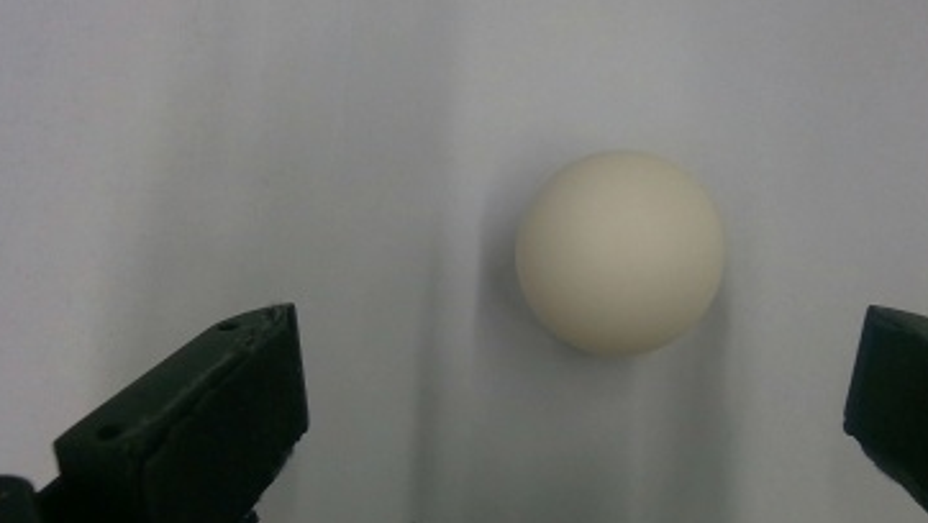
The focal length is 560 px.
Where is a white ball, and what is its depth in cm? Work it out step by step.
Position in the image: (621, 252)
Edge pixels: (516, 253), (721, 253)
Size in pixels = 721 - 516 = 205 px
True size ~ 3.9 cm
Depth = focal length * true size / size in pixels = 560 * 3.9 / 205 = 10.7 cm
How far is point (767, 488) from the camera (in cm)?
12.9
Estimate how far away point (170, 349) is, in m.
0.144
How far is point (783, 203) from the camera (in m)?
0.135
